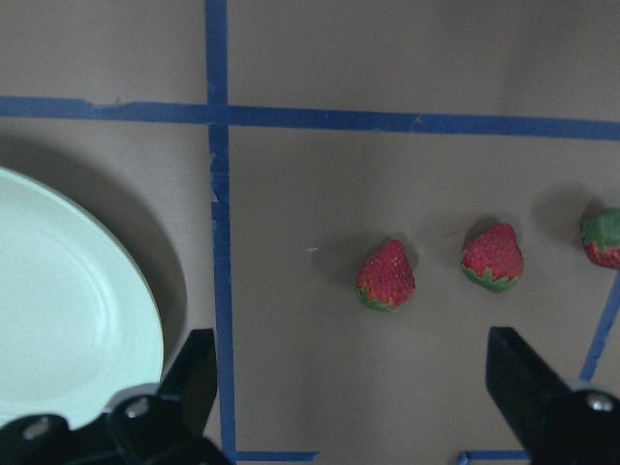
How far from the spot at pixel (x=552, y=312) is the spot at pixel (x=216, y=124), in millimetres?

distance from the spot at pixel (x=216, y=124) to the spot at pixel (x=552, y=312) is roughly 226 mm

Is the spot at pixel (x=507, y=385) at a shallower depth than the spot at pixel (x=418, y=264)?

yes

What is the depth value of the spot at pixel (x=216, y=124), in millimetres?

Along the camera's viewing axis, the spot at pixel (x=216, y=124) is 223 mm out.

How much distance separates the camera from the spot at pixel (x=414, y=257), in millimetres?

The image puts the spot at pixel (x=414, y=257) at a depth of 258 mm.

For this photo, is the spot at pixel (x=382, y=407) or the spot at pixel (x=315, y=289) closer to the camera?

Looking at the spot at pixel (x=382, y=407) and the spot at pixel (x=315, y=289), the camera sits closer to the spot at pixel (x=315, y=289).

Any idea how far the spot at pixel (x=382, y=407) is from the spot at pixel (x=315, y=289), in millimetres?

From the spot at pixel (x=382, y=407) to the spot at pixel (x=315, y=289) it is 103 mm.

